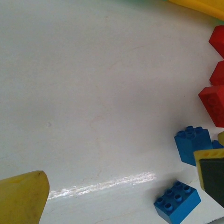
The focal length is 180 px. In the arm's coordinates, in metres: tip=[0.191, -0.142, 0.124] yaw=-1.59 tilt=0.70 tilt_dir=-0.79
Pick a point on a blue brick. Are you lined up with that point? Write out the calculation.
Blue brick: pixel (177, 201)
Spot straight below the gripper: (85, 149)
Error right in the picture ≈ 0.101 m
Error up in the picture ≈ -0.068 m
Picture right, in the arm's axes = (cos(yaw), sin(yaw)) = (cos(-1.59), sin(-1.59)) = (-0.019, -1.000)
Picture up, in the arm's axes = (-sin(yaw), cos(yaw)) = (1.000, -0.019)
Move = error right × picture right + error up × picture up = 0.101 × (-0.019, -1.000) + (-0.068) × (1.000, -0.019) = (-0.070, -0.100) m
Target = tip + move = (0.191, -0.142) + (-0.070, -0.100) = (0.121, -0.242) m
Distance to move = √((-0.070)² + (-0.100)²) = 0.122 m
Lined up (within 0.02 m)? 0.122 ≥ 0.02, so no
